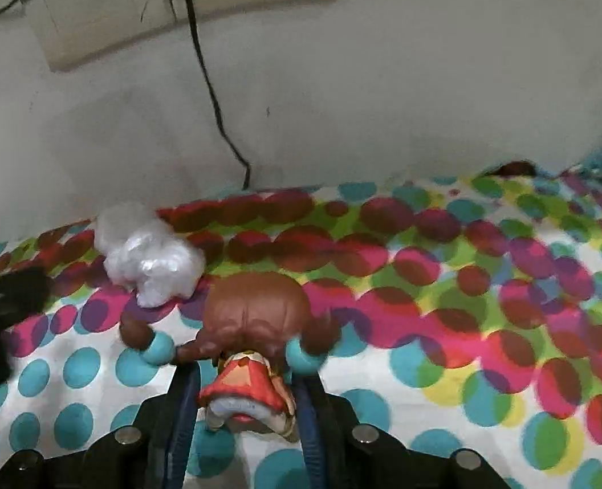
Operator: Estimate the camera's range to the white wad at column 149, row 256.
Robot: 15.6 centimetres
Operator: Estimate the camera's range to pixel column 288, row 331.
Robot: 10.3 centimetres
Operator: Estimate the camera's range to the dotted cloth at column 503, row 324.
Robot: 13.8 centimetres
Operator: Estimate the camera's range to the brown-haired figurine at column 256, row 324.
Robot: 10.2 centimetres
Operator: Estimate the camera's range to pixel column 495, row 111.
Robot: 18.9 centimetres
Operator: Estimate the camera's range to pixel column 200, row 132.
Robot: 19.7 centimetres
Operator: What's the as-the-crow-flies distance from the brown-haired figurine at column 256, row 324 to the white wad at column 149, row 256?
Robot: 8.2 centimetres
